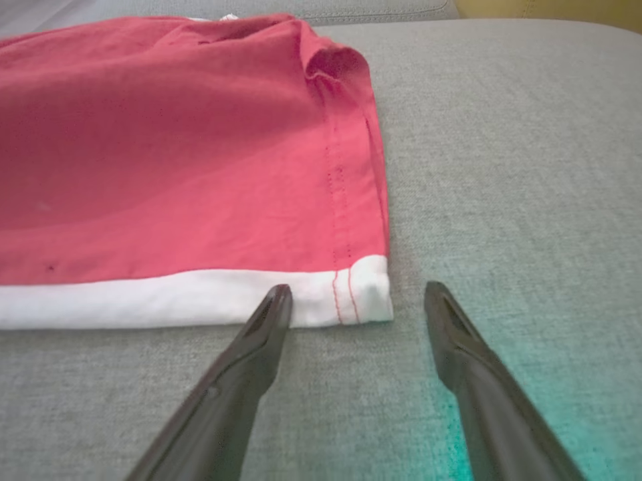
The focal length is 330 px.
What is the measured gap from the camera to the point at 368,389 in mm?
91

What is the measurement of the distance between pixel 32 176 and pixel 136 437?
0.108m

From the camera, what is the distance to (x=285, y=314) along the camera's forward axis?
9.7 cm

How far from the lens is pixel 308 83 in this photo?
0.535ft

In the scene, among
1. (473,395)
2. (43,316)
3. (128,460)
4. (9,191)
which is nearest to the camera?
(473,395)

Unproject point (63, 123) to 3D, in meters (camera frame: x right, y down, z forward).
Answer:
(-0.097, -0.044, 0.135)

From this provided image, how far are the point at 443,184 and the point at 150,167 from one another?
0.396 feet

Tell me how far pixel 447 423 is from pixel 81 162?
161 mm

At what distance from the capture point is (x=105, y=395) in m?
0.096

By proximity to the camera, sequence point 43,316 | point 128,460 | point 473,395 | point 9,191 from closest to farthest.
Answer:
1. point 473,395
2. point 128,460
3. point 43,316
4. point 9,191

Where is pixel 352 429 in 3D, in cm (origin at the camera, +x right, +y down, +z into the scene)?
(0.9, 5.1, 8.5)

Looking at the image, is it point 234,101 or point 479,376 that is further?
point 234,101

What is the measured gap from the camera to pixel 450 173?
5.56 inches

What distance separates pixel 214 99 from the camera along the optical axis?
14.7 cm

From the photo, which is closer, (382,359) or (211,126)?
(382,359)

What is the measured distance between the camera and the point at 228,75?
0.502ft

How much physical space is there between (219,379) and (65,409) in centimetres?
5.8

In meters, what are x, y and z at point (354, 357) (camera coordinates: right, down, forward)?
(0.010, 0.035, 0.096)

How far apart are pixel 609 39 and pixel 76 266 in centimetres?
39.0

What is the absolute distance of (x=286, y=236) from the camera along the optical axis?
0.396 feet

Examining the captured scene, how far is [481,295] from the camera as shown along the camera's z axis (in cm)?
10.5

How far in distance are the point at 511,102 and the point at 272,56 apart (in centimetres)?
12.7

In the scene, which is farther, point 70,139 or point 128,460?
point 70,139
